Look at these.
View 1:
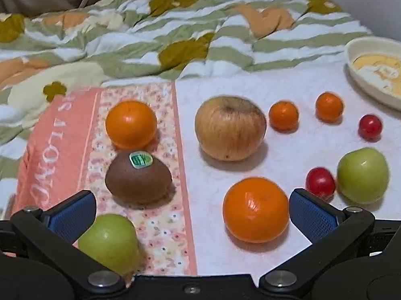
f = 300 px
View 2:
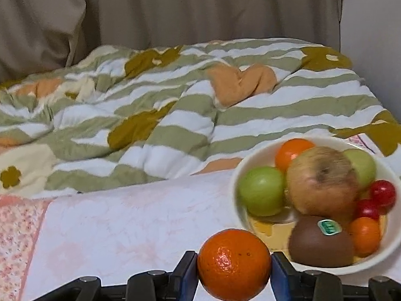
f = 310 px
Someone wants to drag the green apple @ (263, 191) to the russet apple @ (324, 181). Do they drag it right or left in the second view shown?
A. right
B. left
A

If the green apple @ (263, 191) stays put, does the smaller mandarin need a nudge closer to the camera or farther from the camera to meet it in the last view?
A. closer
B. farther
B

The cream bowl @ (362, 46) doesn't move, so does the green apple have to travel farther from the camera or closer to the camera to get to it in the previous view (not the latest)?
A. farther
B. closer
A

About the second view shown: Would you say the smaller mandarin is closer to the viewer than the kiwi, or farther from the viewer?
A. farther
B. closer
B

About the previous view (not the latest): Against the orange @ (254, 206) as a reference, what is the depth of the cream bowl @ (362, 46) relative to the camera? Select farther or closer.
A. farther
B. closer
A

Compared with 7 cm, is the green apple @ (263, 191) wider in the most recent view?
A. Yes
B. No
B

